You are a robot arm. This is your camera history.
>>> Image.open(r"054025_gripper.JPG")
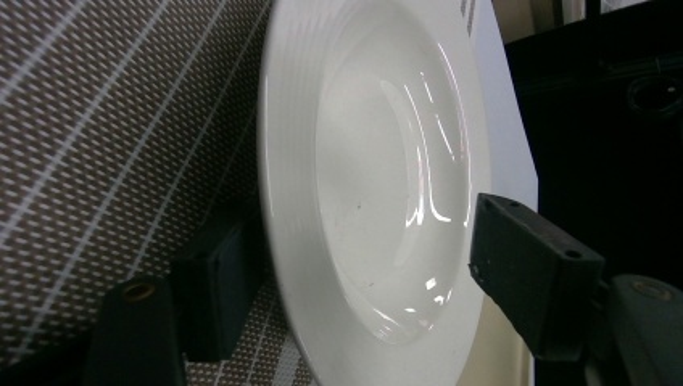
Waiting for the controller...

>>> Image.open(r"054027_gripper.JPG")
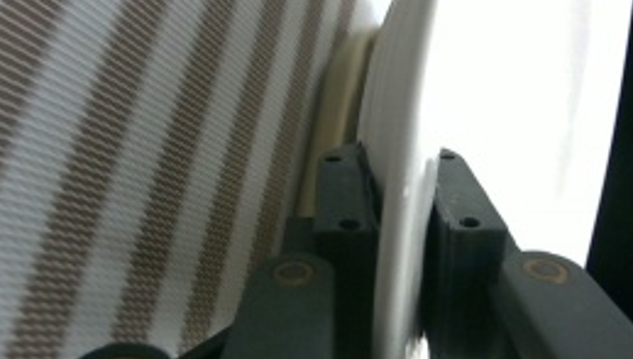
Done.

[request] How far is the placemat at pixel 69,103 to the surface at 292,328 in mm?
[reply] 68 millimetres.
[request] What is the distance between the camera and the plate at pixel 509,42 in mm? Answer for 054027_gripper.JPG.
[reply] 169 millimetres.
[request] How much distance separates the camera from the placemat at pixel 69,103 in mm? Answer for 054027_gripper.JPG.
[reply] 103 millimetres.
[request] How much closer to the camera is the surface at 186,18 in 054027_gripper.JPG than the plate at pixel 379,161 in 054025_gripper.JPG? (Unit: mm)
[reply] 49 millimetres.
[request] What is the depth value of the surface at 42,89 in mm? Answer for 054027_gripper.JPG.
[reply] 98 millimetres.
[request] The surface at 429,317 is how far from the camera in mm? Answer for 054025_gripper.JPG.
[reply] 180 millimetres.
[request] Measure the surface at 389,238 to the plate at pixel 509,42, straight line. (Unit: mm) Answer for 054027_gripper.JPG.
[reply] 121 millimetres.
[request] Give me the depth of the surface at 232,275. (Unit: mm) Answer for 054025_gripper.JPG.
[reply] 70 millimetres.
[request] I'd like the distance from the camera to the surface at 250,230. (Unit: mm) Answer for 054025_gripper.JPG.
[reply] 80 millimetres.
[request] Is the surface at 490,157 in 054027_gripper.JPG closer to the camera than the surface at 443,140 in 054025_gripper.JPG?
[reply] Yes.
